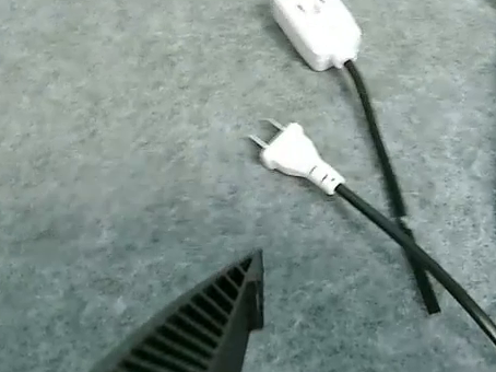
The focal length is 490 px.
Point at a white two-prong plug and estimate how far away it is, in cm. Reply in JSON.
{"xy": [291, 154], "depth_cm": 23.2}
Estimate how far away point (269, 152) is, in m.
0.233
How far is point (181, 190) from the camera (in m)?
0.243
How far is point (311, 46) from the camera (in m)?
0.251
